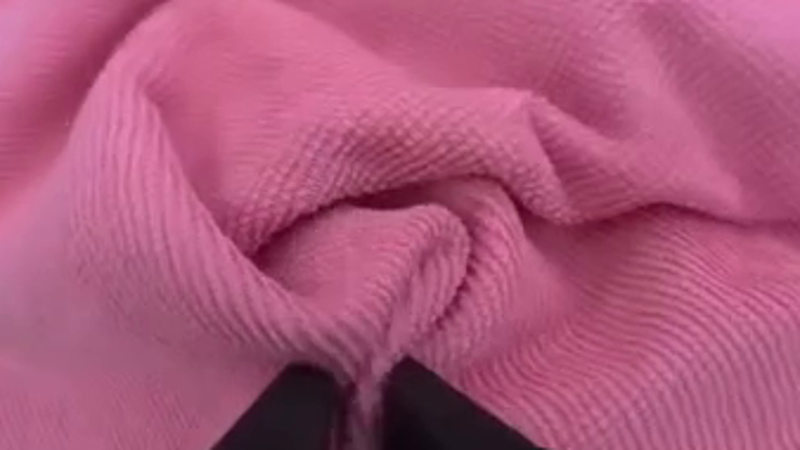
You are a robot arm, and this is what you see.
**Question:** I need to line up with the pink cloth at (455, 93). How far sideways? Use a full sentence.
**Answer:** I need to move sideways to line up with the pink cloth at (455, 93), and the move is 17 mm to the right.

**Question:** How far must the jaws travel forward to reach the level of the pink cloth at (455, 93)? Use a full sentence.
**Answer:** The along-axis distance from the fingertips to the pink cloth at (455, 93) works out to 31 mm.

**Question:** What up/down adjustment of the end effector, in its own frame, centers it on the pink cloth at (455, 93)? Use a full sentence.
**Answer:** The vertical component of the pink cloth at (455, 93)'s offset from the gripper axis, in the wrist image, is 36 mm up.

